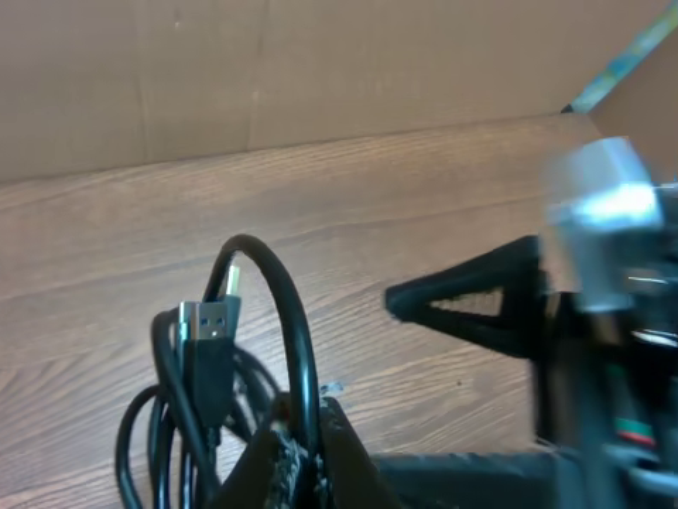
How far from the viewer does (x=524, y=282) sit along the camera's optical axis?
219 mm

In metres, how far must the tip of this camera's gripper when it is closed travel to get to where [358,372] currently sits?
0.51

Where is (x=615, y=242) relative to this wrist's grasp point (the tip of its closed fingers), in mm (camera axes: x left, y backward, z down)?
(-79, -29, -37)

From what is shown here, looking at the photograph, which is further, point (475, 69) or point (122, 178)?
point (475, 69)

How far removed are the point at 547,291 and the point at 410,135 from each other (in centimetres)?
64.4

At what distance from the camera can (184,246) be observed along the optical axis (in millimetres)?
608

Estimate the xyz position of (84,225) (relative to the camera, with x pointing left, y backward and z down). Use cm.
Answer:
(33.5, -58.3, -3.8)

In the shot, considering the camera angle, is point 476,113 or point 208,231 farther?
point 476,113

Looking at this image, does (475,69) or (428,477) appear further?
(475,69)

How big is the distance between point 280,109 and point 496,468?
23.77 inches

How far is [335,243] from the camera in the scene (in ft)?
2.21

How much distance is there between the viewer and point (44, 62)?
464 millimetres

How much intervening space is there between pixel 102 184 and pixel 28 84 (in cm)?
16.6

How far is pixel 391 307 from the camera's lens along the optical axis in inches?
9.53

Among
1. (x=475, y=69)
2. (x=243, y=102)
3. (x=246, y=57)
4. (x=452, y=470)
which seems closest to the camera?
(x=452, y=470)

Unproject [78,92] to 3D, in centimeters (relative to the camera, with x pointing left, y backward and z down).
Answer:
(30.1, -51.1, -18.7)

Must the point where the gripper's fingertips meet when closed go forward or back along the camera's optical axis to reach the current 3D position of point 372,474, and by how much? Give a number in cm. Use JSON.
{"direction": "back", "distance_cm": 3.3}

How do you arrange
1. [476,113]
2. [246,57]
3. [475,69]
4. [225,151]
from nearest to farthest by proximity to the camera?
[246,57] < [225,151] < [475,69] < [476,113]

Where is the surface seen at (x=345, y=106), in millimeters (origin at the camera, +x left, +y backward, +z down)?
(-9, -707, -227)

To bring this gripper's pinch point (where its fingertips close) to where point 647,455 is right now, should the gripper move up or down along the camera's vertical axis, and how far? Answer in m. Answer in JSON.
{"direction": "down", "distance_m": 0.023}

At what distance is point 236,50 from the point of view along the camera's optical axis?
54.3 cm

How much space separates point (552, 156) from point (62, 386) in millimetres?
892

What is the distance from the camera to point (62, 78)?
0.49 meters

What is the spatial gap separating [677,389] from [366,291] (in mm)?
506

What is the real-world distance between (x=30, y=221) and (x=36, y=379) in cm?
20.7

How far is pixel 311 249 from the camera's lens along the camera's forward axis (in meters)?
0.66

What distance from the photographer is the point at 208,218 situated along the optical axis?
2.092 ft
